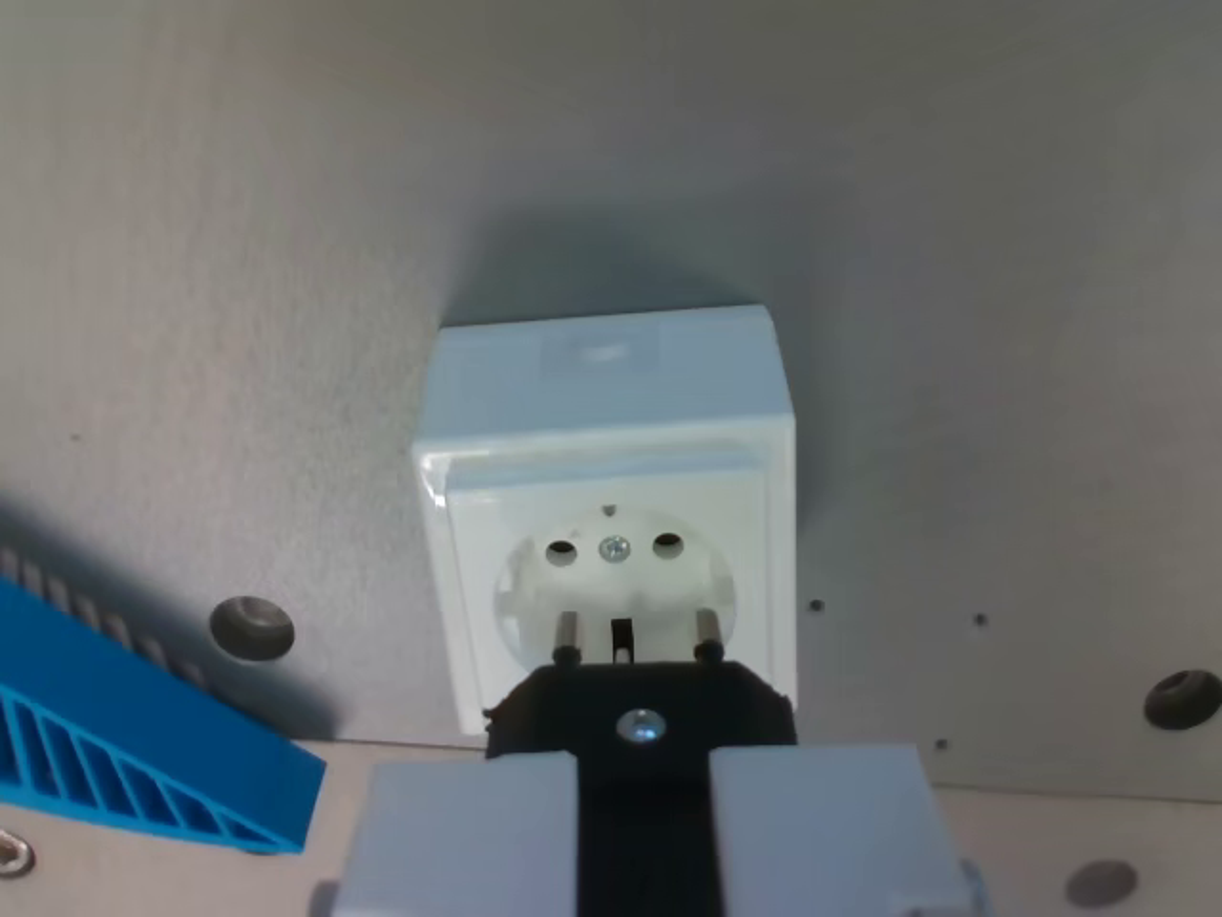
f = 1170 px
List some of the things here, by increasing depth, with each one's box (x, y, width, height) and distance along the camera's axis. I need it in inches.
- white power socket: [412, 306, 384, 428], 7.6 in
- blue plastic part: [0, 579, 325, 273], 8.7 in

